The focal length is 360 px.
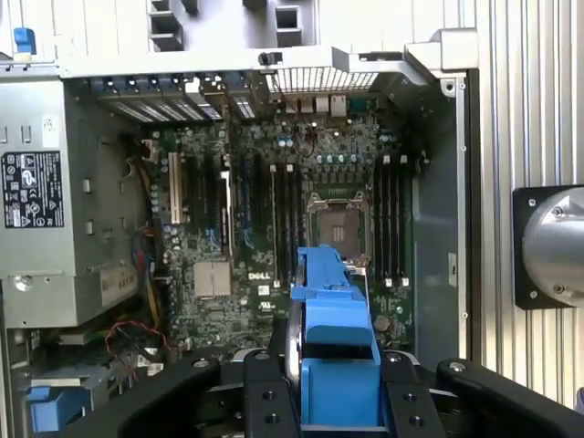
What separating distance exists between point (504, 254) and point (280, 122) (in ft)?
1.113

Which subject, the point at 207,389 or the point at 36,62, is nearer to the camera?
the point at 207,389

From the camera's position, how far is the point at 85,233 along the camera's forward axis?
0.323 meters

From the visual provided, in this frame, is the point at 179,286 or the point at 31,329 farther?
the point at 179,286

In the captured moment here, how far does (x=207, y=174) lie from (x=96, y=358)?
235 millimetres

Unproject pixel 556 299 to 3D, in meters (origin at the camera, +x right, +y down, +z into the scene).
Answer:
(0.345, 0.098, 0.465)

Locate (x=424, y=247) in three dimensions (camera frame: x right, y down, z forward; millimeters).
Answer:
(154, 27, 416)

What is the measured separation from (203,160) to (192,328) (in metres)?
0.213

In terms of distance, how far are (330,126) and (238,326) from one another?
27.4cm

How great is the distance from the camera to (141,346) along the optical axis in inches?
15.68

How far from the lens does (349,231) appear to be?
17.59 inches

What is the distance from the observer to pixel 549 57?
1.481ft

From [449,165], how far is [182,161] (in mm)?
298

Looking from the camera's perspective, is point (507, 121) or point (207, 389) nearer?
point (207, 389)

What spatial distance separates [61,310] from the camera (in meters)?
0.309

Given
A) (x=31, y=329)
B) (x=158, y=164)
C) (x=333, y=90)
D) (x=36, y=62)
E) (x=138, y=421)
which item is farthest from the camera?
(x=158, y=164)

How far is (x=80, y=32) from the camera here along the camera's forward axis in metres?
0.452

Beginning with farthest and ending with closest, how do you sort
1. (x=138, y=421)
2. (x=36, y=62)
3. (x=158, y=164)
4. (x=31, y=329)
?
1. (x=158, y=164)
2. (x=31, y=329)
3. (x=36, y=62)
4. (x=138, y=421)

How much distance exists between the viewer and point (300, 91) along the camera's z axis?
0.392 meters

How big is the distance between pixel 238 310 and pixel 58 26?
0.425 meters

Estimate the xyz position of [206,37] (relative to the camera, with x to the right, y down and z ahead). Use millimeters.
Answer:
(-105, -232, 446)

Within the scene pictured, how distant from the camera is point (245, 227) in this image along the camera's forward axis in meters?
0.440

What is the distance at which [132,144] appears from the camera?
41.1 centimetres
